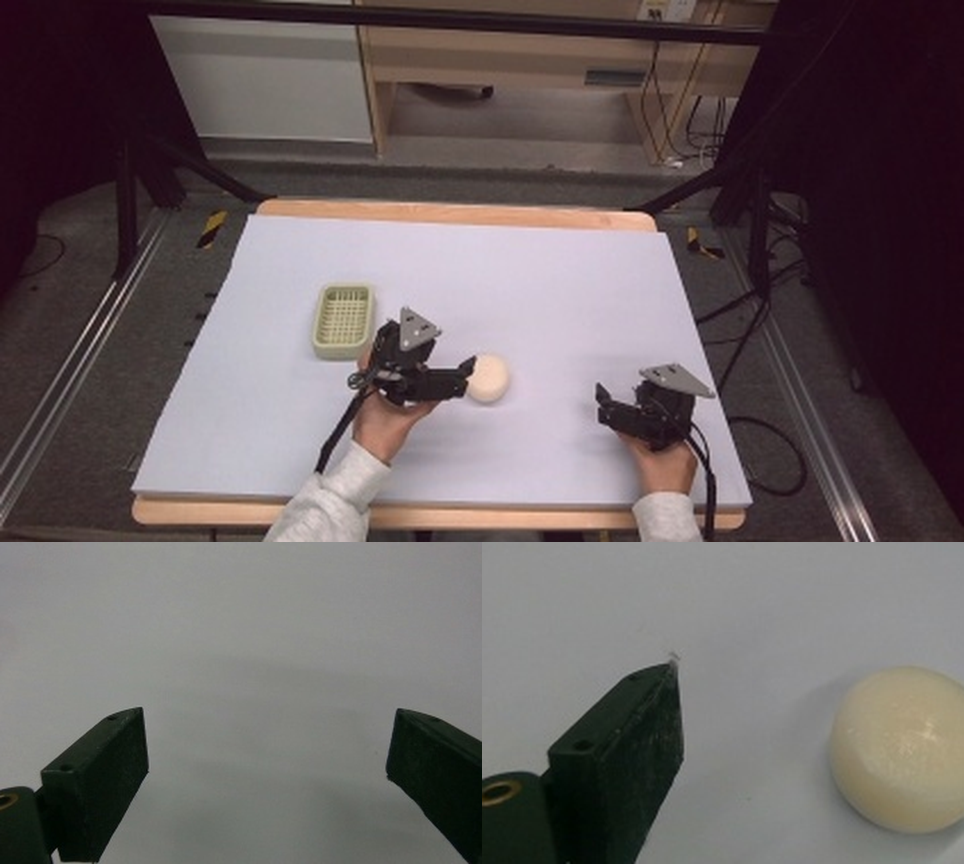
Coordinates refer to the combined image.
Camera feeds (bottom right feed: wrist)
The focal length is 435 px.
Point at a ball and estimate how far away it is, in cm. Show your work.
Location: (912, 748)
Opposite edges: (911, 666), (911, 832)
Span in the image = 832 - 666 = 166 px
Physical span ≈ 6.5 cm
Depth = focal length * physical span / span in the image = 435 * 6.5 / 166 = 17.0 cm
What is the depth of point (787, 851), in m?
0.168
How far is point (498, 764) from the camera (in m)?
0.183
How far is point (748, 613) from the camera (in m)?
0.244
